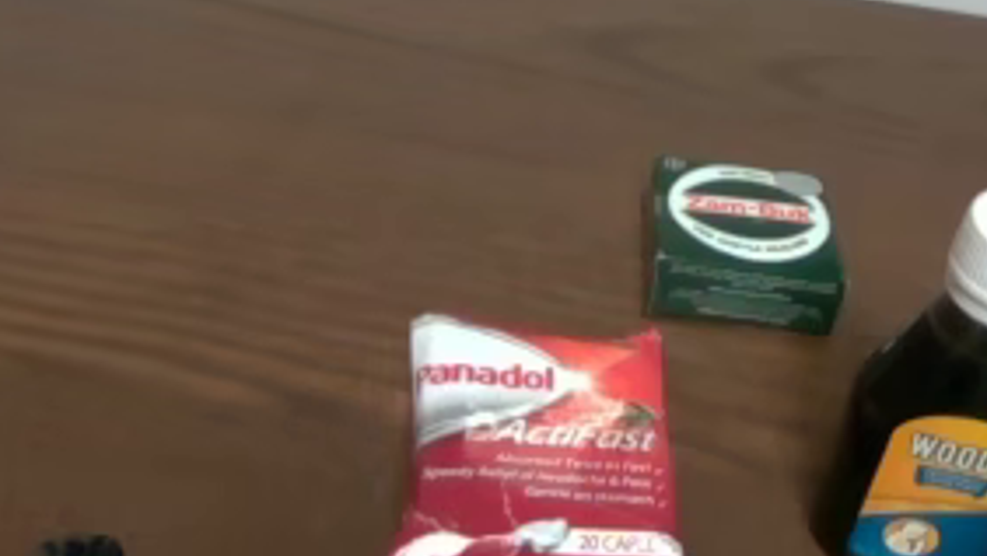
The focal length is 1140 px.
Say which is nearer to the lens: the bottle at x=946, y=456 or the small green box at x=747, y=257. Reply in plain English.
The bottle is closer to the camera.

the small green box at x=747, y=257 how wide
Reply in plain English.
Probably around 0.061 metres.

